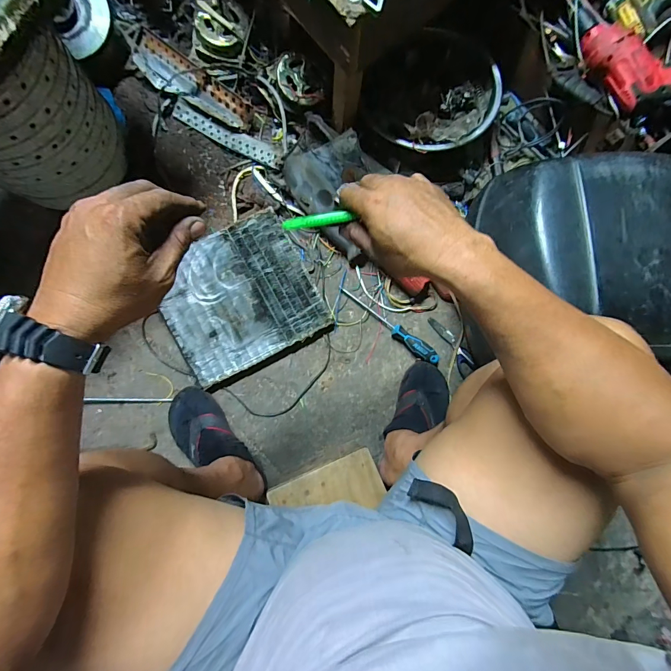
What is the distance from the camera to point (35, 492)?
233 millimetres

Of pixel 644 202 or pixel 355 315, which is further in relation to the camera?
pixel 355 315

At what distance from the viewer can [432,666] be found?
207mm

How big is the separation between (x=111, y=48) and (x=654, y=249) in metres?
1.05

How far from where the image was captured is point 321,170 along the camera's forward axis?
752 mm

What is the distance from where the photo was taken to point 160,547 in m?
0.35

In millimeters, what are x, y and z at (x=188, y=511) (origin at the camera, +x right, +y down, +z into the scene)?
(-160, 192, 390)

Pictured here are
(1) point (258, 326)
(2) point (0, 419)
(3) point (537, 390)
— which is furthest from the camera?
(1) point (258, 326)

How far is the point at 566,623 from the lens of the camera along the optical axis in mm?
744

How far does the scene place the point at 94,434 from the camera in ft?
2.40

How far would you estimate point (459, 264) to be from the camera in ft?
0.94

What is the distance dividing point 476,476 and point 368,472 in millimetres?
229

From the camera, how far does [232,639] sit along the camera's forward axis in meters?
0.36

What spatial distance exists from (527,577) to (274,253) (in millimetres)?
656

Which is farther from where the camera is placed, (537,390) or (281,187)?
(281,187)

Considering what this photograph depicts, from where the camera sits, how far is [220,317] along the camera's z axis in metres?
0.73

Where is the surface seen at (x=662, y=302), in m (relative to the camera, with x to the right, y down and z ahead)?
(0.437, -0.045, 0.478)

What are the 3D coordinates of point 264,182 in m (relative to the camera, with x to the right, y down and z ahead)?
(-0.151, -0.327, 0.764)

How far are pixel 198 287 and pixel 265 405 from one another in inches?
11.02

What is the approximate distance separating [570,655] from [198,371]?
2.210 ft

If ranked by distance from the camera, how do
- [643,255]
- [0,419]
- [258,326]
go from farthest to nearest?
[258,326]
[643,255]
[0,419]

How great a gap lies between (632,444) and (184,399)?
689 mm

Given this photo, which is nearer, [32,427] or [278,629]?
[32,427]
